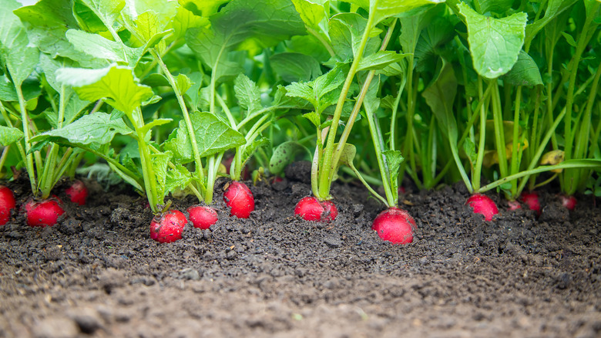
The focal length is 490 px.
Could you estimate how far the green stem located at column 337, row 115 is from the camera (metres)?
0.323 m
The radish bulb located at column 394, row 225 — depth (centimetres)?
33.6 cm
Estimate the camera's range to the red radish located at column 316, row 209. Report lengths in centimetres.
34.4 cm
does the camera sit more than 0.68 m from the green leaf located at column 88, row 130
nope
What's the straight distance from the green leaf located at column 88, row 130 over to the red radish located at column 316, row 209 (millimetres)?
157 mm
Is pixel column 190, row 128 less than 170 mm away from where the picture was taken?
nope
